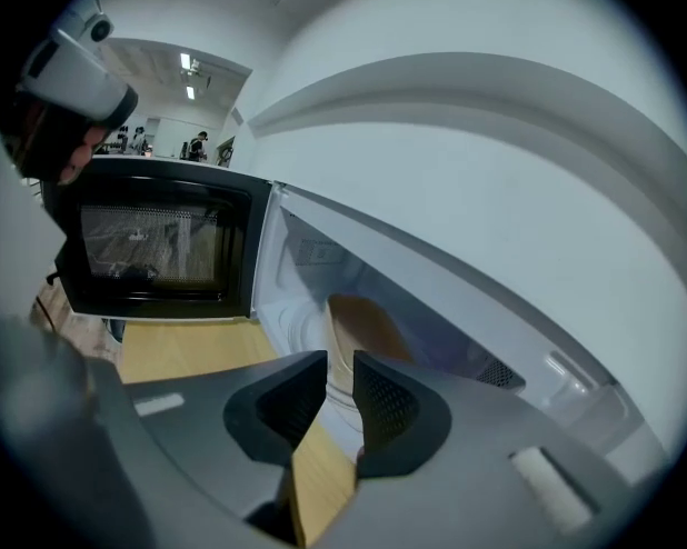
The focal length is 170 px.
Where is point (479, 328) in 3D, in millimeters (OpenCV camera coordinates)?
(66, 26, 67)

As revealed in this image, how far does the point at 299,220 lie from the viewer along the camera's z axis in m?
0.242

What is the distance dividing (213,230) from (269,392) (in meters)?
0.236

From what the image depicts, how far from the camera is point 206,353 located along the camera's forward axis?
0.660 feet

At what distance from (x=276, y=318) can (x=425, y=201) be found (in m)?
0.276

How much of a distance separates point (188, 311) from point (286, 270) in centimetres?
18.5

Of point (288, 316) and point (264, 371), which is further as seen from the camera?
point (288, 316)

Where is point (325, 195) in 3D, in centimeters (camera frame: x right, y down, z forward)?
(-1.6, -6.9, 13.7)

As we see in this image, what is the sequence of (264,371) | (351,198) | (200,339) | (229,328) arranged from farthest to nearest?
(229,328) → (200,339) → (351,198) → (264,371)

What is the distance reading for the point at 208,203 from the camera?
0.166 metres

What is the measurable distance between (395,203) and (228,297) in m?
0.279

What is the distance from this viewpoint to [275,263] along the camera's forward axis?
0.845ft

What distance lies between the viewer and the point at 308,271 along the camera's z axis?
356mm

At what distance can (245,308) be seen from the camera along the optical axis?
27.4cm

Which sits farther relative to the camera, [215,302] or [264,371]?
[215,302]

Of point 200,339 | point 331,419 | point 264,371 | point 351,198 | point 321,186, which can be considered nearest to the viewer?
point 264,371

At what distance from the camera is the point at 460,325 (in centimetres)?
7.3

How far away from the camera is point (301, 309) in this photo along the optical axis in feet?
1.020

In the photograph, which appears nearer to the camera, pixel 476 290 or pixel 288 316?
pixel 476 290

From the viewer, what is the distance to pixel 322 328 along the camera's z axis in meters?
0.294

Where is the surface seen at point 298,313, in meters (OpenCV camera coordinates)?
(-0.083, 0.073, 0.299)

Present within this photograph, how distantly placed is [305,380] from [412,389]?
0.050 metres

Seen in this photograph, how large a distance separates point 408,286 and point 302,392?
0.079 metres
